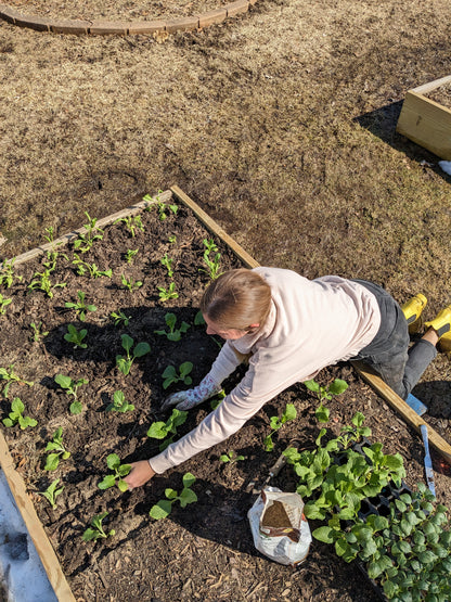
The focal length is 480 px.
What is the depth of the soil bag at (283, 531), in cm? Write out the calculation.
Edges: (279, 489), (279, 564)
Physical span ≈ 33.1 cm
Apparent span = 564 − 489 = 75 px
Distance from the camera = focal length × physical span ÷ apparent span = 480 × 33.1 ÷ 75 = 211.8 cm
